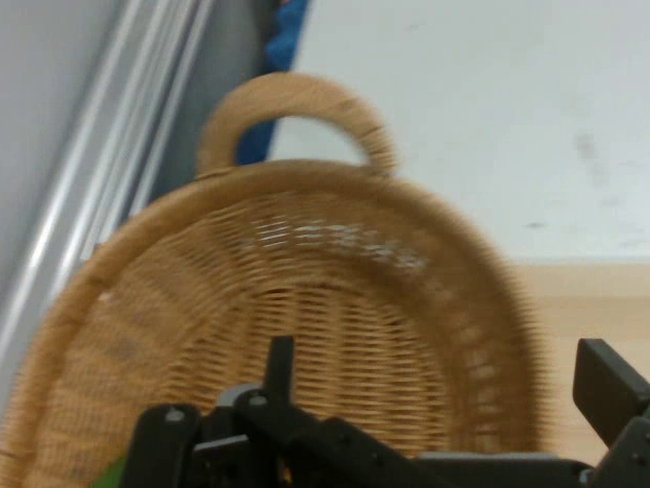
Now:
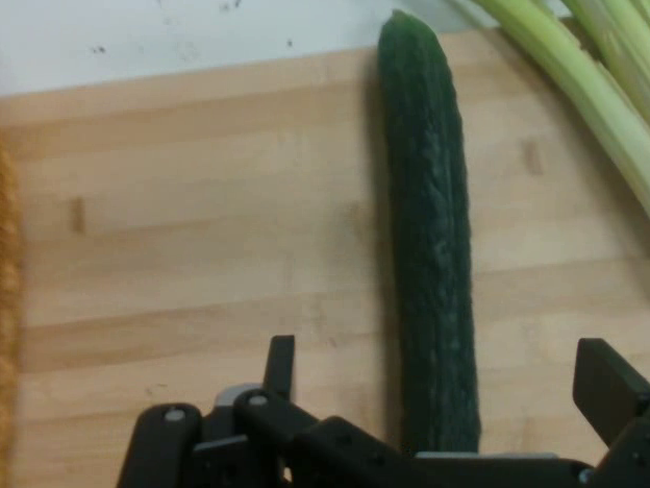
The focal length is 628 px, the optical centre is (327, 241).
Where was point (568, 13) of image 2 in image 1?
out of view
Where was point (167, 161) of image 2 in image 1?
[642, 353]
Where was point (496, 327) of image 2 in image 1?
out of view
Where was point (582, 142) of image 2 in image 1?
out of view
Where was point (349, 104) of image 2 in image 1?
out of view
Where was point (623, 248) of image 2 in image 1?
out of view
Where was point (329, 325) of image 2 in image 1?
out of view
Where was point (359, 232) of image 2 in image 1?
out of view
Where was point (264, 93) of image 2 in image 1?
out of view
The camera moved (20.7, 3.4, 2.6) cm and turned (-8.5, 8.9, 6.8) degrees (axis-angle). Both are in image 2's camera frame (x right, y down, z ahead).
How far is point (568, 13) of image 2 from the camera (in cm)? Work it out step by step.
Match in image 1: out of view, so can't triangulate
Depth ≈ 35.5 cm
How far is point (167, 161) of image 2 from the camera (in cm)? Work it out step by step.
Match in image 1: (642, 353)
Lens distortion: small
Corrected for the turn = (642, 353) rotated by (8.5, -8.9, -6.8) degrees = (530, 225)
Parallax in x = 530 - 167 = 363 px
Pixels from centre = 530 - 327 = 203 px
Depth = (focal length · move right - pixels from centre · move ahead) / parallax = (628 · 20.7 - 203 · 2.6) / 363 = (12999.6 - 527.8) / 363 = 12471.8 / 363 = 34.4 cm
